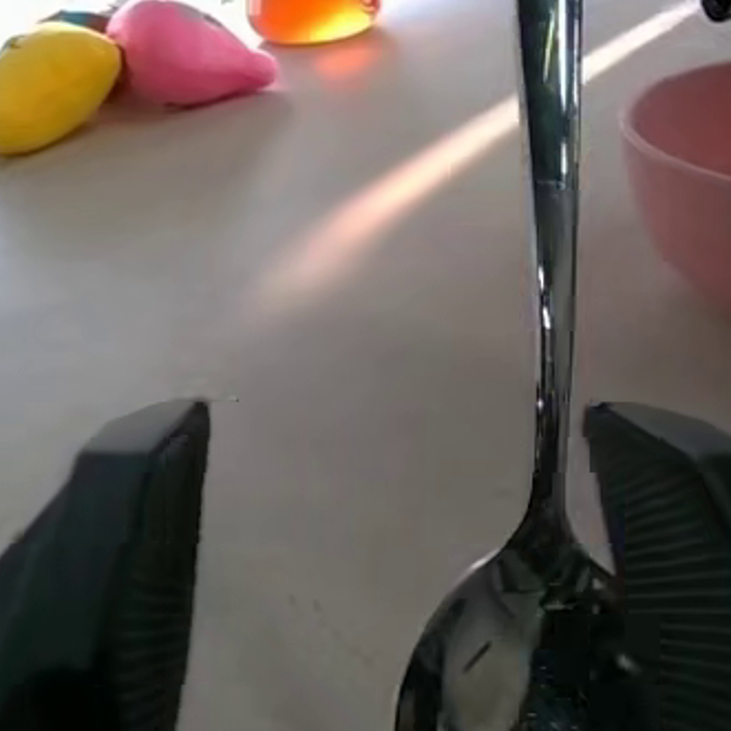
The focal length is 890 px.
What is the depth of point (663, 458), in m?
0.083
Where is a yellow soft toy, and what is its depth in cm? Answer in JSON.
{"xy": [45, 85], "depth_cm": 46.6}
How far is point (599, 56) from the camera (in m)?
0.489
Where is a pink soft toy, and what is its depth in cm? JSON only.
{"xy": [186, 58], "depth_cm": 49.4}
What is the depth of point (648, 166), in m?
0.233
